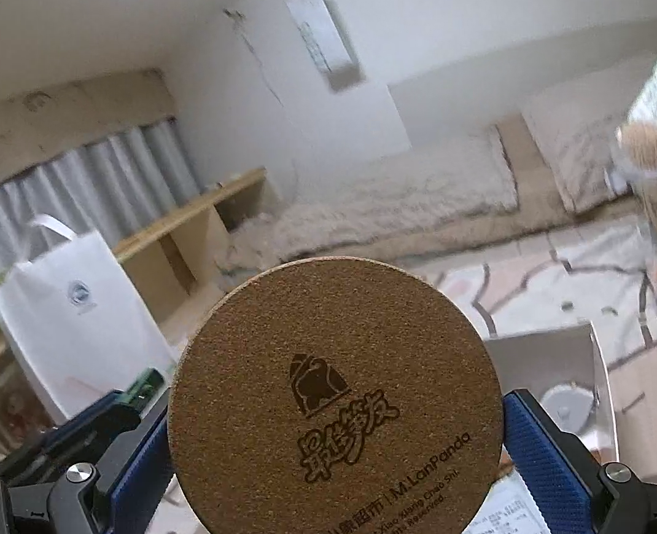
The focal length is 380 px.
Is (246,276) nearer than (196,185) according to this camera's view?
Yes

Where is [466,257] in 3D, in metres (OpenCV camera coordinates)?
(0.283, -0.021, 0.745)

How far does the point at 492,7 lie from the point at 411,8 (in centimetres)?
25.0

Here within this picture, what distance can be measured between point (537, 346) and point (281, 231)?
2.533 feet

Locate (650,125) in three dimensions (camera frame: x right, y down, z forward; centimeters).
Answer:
(33.8, -15.8, 27.3)

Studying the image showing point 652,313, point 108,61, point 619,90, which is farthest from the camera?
point 108,61

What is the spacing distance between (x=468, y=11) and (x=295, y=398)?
1204 millimetres

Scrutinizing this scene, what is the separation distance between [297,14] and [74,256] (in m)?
0.933

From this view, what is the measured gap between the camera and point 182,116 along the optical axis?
1434mm

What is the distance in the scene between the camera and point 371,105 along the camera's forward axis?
1.155 metres

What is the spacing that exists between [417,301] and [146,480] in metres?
0.087

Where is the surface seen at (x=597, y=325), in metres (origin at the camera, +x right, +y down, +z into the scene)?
(0.345, 0.072, 0.394)

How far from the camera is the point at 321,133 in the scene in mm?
1268

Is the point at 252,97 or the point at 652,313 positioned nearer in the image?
the point at 652,313

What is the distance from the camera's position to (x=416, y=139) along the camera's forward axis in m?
1.146

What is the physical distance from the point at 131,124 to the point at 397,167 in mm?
1009

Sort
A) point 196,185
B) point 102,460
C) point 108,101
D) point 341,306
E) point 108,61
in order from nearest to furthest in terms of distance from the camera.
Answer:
point 102,460 → point 341,306 → point 108,61 → point 108,101 → point 196,185

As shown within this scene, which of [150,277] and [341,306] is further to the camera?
[150,277]

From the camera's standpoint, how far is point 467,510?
0.283 ft

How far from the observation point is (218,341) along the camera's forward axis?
0.095 metres

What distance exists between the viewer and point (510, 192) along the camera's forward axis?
0.731 meters

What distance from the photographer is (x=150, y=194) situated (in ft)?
4.193

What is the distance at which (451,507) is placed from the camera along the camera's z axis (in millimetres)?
86
